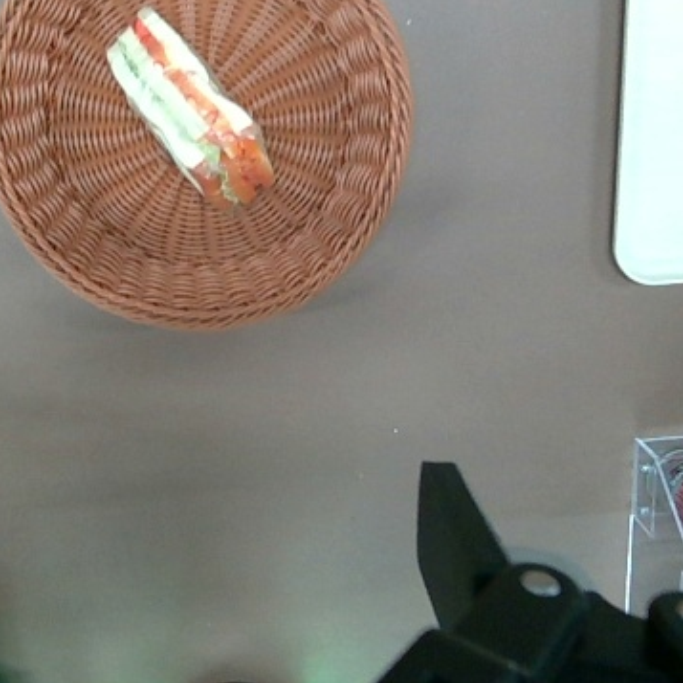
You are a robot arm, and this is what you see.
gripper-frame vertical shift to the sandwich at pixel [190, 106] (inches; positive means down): -3
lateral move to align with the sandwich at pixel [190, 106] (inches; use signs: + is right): -1
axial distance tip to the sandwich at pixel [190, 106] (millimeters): 303
